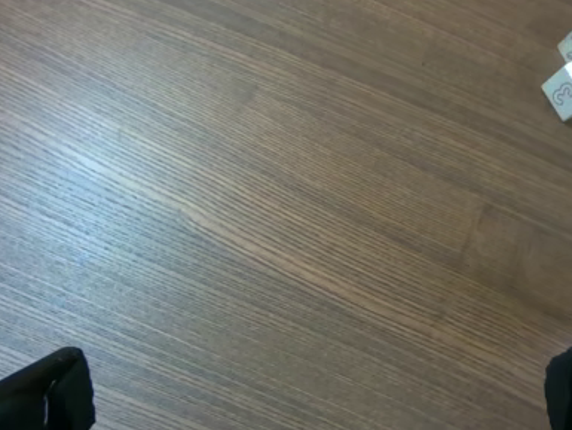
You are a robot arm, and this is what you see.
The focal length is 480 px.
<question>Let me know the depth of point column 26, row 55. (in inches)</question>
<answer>11.8 in</answer>
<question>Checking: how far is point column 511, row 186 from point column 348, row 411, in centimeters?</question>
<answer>17.3 cm</answer>
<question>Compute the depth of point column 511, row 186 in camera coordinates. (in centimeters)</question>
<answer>30.2 cm</answer>
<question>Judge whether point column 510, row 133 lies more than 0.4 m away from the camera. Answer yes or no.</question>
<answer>no</answer>
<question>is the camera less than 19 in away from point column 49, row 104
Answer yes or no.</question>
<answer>yes</answer>
